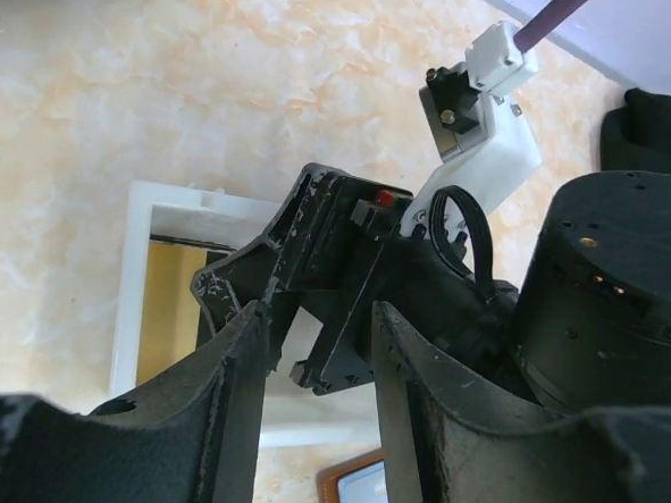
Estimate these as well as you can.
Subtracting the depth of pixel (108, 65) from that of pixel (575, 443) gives -0.25 m.
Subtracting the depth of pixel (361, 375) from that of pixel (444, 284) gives -0.03 m.
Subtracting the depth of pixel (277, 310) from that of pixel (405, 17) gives 0.21 m.
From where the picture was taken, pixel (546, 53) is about 0.50 m away.
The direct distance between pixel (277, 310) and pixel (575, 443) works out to 0.17 m.
